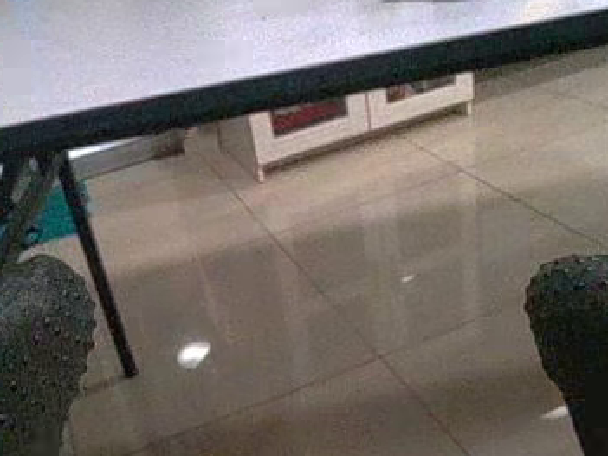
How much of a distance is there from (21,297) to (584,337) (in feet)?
0.225

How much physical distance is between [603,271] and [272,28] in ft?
1.607

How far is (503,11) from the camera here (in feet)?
1.600

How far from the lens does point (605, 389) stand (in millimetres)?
87

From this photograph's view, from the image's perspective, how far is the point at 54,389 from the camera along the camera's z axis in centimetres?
8.8

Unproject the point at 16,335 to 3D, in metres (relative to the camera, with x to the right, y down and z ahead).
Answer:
(-0.032, 0.012, 0.076)

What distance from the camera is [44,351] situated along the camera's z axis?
84 mm

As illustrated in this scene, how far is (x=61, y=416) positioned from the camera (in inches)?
3.54

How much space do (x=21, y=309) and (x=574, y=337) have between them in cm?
6.8

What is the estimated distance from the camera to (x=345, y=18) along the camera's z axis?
53.8 centimetres

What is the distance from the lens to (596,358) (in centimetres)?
8.7

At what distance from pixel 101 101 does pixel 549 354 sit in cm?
39.9

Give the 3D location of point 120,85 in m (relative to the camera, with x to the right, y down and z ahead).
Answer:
(-0.125, -0.097, 0.471)

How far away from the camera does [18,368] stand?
0.075 m

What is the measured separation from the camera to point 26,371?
0.078 metres

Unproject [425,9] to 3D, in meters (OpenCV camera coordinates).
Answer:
(0.089, -0.161, 0.527)
